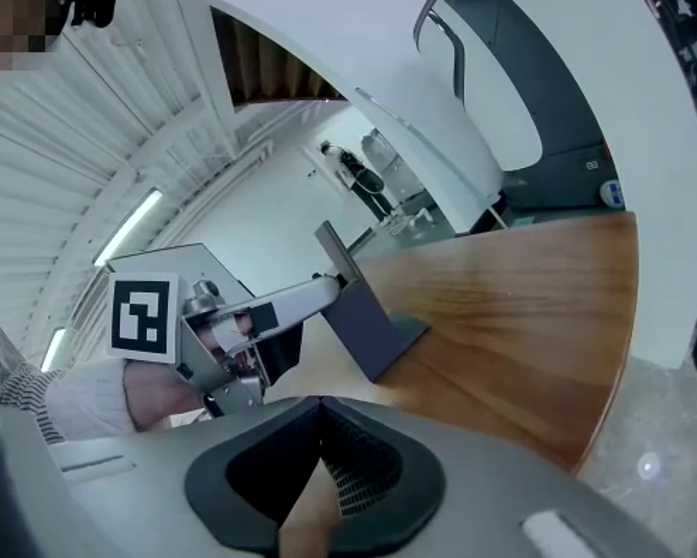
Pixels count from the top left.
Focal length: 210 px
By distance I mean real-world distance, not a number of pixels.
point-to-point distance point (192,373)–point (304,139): 4.24 m
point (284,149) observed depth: 3.32 m
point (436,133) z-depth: 0.92 m
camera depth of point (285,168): 3.35 m
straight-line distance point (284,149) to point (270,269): 2.14 m
